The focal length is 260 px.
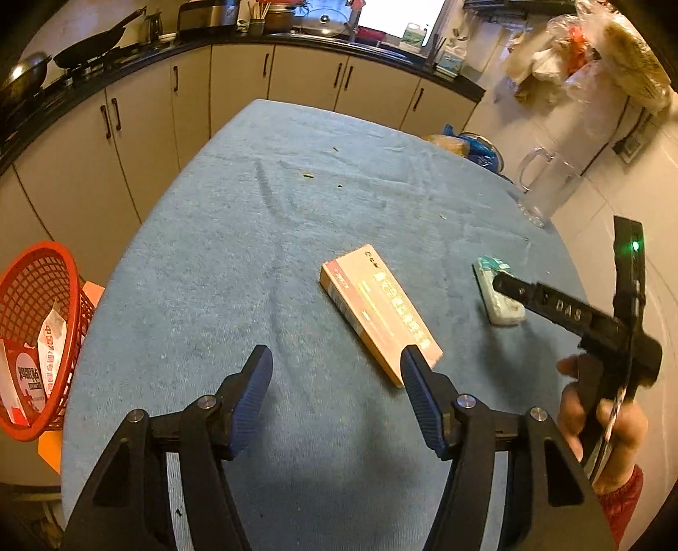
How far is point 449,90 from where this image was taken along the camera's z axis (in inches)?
38.01

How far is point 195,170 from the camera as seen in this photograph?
243 mm

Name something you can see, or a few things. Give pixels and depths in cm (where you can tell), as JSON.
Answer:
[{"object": "black counter", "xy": [237, 37]}, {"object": "blue cloth table", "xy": [254, 237], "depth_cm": 21.5}, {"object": "red mesh basket", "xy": [40, 331]}, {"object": "pack", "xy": [504, 311], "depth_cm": 22.3}, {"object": "clear glass pitcher", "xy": [546, 186]}]

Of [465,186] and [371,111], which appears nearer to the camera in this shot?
[465,186]

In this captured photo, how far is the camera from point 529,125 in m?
0.65

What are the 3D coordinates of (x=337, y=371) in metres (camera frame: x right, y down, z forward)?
(0.001, 0.062, 0.172)

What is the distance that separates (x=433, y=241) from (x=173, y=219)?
0.27 m

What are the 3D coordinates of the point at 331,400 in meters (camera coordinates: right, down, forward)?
(-0.004, 0.078, 0.159)

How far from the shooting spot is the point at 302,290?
0.20 m

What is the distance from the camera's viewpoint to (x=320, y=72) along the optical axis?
3.192ft

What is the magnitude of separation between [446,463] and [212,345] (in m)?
0.19

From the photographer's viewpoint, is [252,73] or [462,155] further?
[252,73]

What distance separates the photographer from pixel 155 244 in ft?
0.60

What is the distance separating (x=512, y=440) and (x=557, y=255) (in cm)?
49.9

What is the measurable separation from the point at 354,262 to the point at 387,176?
0.19 m

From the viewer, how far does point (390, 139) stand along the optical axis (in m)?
0.40

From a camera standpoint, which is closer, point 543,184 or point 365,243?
point 365,243

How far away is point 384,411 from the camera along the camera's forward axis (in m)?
0.16
